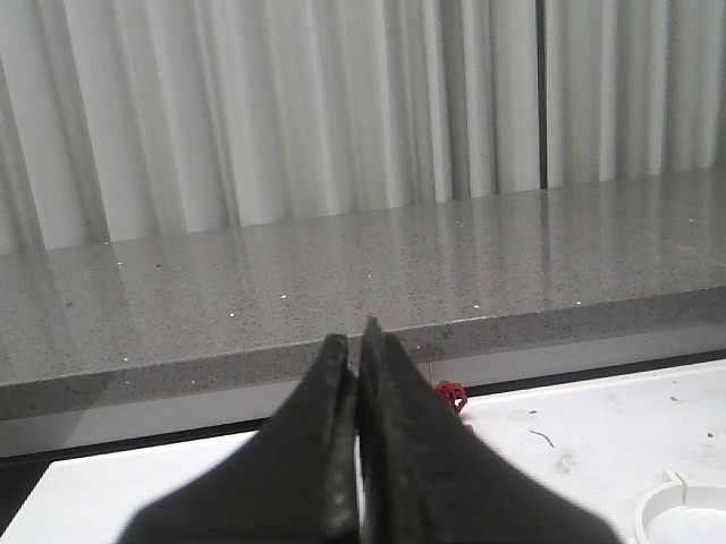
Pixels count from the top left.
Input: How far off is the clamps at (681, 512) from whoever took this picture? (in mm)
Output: ~446 millimetres.
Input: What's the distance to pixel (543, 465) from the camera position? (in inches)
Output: ~20.4 inches.
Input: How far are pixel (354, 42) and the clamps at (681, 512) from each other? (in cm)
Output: ~99.6 centimetres.
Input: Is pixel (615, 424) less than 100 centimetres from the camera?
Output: Yes.
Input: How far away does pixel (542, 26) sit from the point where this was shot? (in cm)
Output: ~118.9 centimetres.
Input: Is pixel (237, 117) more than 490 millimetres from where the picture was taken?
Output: Yes.
